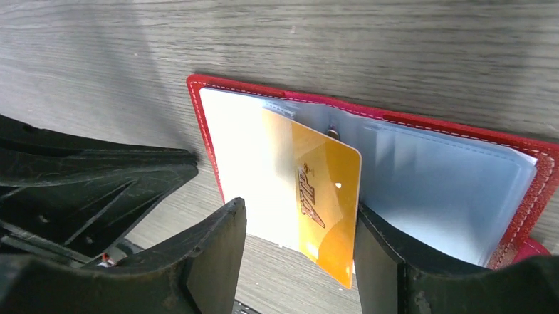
the card holder @ (451, 185) lateral side - Right
